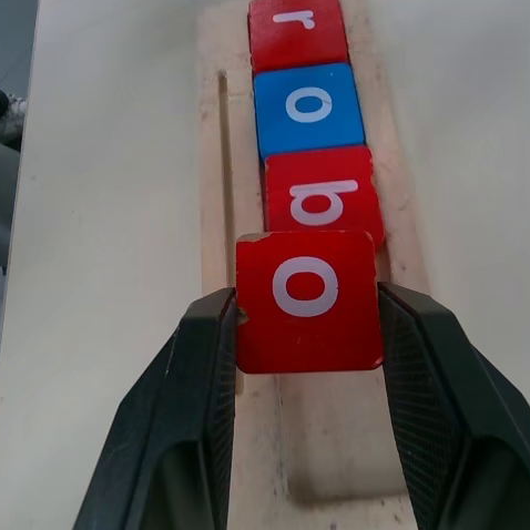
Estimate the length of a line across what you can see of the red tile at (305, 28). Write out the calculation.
Real size ~ 3.1 cm
Opposite edges: (250, 36), (343, 24)
Size in pixels = sqrt((343 - 250)**2 + (36 - 24)**2) = 94 px
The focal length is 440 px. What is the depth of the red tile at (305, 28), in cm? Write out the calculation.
Distance from the camera = focal length * real size / size in pixels = 440 * 3.1 / 94 = 14.5 cm
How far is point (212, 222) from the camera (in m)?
0.135
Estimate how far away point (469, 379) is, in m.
0.063
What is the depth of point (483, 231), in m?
0.125
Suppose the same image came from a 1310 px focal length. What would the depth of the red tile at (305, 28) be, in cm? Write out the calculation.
Distance from the camera = focal length * real size / size in pixels = 1310 * 3.1 / 94 = 43.2 cm
